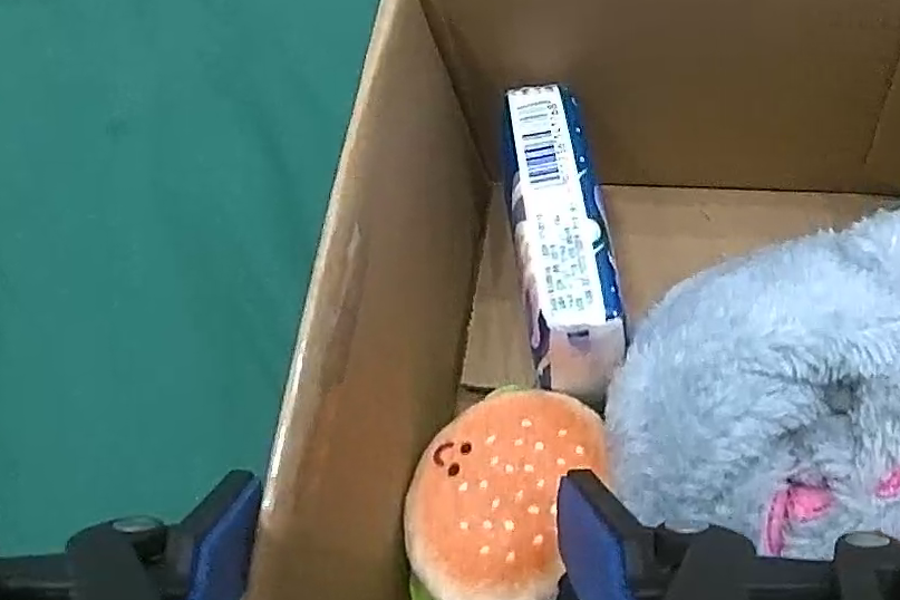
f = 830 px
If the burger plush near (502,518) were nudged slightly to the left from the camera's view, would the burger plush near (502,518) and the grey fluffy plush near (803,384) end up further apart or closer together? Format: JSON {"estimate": "further apart"}
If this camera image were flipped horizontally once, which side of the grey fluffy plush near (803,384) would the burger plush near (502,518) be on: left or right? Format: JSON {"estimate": "right"}
